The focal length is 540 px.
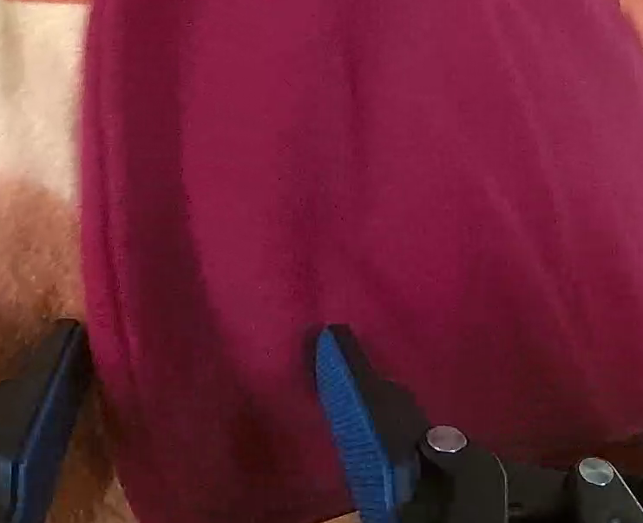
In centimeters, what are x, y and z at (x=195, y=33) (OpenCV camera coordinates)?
(-3.5, -6.6, 14.1)

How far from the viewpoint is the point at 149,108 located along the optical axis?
5.08 inches

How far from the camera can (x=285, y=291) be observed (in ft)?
0.458

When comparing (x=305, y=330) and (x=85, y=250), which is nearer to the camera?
(x=85, y=250)

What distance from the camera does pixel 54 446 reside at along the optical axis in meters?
0.082

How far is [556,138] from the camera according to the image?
21.9cm

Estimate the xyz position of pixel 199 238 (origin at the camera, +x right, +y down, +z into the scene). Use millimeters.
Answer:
(-30, -6, 131)

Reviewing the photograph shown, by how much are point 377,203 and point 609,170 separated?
0.500ft

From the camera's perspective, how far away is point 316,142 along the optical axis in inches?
6.03

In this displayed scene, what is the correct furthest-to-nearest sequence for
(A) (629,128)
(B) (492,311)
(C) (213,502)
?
(A) (629,128) > (B) (492,311) > (C) (213,502)

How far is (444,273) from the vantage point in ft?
0.560

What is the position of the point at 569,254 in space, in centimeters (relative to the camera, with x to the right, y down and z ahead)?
(10.4, 0.0, 20.5)

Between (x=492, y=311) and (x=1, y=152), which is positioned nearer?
(x=1, y=152)

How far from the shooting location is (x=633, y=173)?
254 mm

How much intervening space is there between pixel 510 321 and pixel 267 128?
0.351 feet

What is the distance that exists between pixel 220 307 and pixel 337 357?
34 mm

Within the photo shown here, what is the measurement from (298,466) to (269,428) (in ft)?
0.050

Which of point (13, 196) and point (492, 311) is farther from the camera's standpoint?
point (492, 311)

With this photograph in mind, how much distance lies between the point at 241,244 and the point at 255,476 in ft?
0.201

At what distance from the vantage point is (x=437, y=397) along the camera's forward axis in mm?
164

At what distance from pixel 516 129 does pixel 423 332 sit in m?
0.096

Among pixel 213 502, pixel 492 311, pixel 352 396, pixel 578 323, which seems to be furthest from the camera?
pixel 578 323

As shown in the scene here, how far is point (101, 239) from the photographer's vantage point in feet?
0.386
